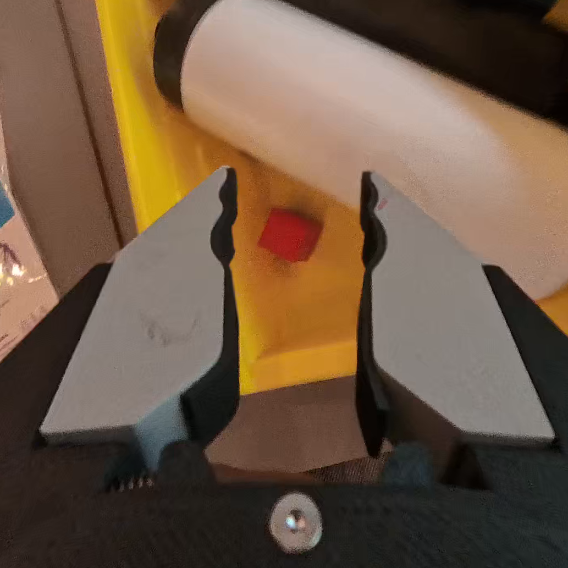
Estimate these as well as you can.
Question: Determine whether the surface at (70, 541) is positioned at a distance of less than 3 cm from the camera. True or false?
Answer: false

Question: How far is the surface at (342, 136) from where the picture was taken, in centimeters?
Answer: 17.2 cm

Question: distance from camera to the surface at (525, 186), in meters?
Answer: 0.158 m

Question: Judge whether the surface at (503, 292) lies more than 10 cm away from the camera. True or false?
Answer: false

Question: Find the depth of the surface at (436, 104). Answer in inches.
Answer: 6.4 in

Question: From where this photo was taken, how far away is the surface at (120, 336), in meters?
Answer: 0.081 m

